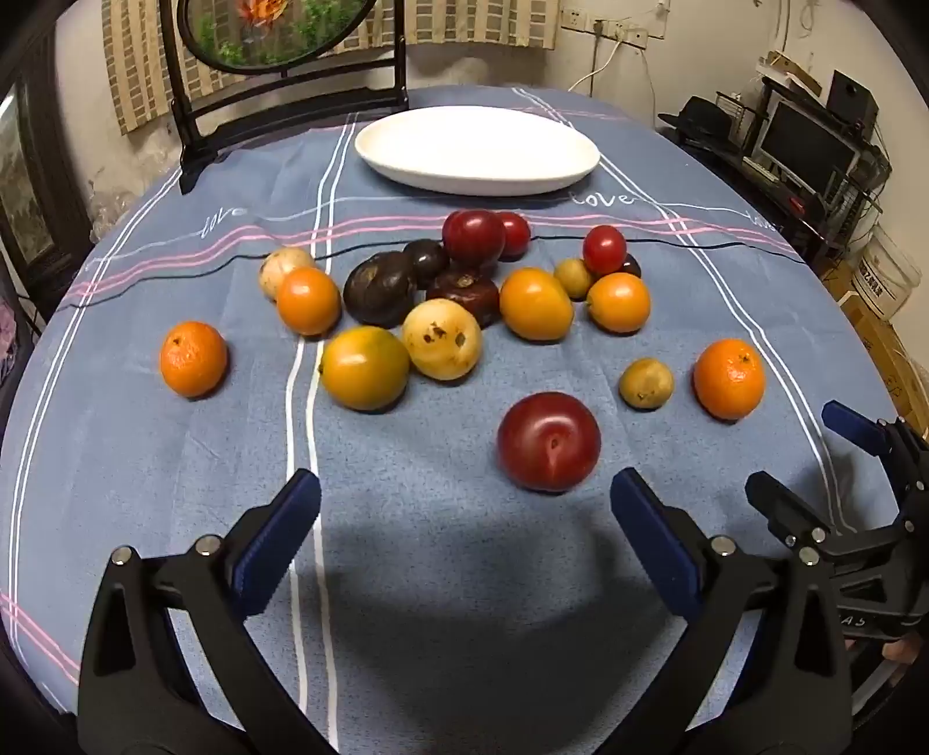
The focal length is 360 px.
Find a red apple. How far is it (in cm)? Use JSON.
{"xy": [546, 436], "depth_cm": 12.5}
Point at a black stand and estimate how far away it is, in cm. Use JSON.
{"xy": [201, 150], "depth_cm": 36.3}
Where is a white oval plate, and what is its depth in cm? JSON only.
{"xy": [472, 150], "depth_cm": 34.8}
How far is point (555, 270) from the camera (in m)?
0.213
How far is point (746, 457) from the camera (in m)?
0.152
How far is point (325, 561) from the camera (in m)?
0.124
